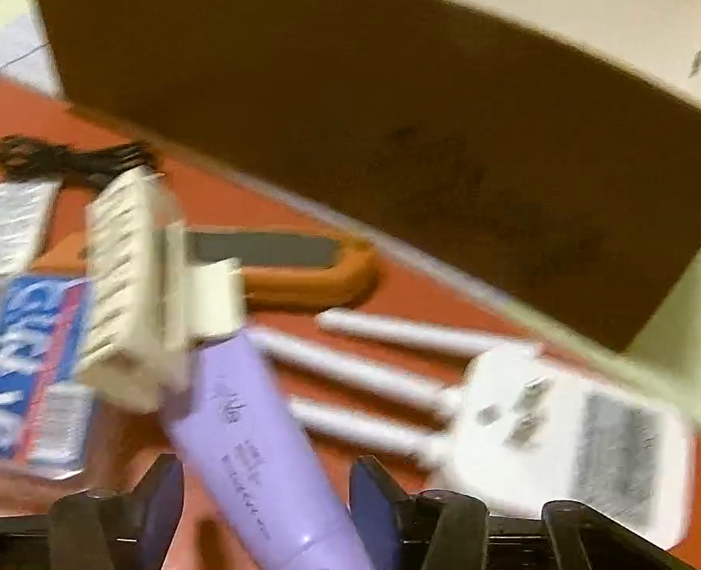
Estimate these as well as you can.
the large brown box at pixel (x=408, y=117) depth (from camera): 20.9 centimeters
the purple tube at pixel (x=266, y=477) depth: 13.7 centimeters
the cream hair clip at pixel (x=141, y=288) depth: 17.3 centimeters
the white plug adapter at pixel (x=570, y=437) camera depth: 17.5 centimeters
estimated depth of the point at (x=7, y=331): 18.1 centimeters
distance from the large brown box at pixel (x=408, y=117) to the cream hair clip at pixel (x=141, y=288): 11.2 centimeters
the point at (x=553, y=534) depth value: 8.1 centimeters
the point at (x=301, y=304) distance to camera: 23.5 centimeters
